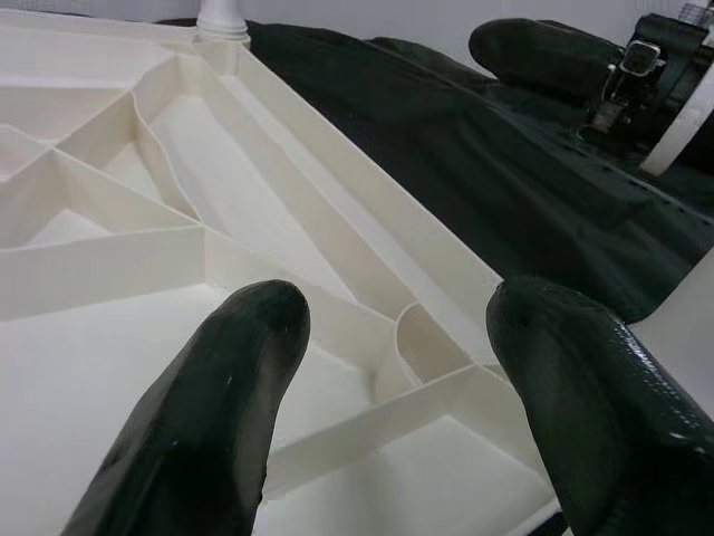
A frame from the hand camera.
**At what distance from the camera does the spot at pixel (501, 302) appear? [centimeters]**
Roughly 9.1 centimeters from the viewpoint.

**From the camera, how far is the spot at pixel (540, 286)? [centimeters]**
I'd say 8.4 centimeters.

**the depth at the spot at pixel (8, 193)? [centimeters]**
Close to 16.4 centimeters.

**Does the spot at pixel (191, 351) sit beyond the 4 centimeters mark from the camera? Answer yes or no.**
Yes

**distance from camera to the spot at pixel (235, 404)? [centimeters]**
The camera is 6.1 centimeters from the spot at pixel (235, 404).

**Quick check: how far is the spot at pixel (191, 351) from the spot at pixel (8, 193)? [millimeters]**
About 145 millimeters, straight-line.

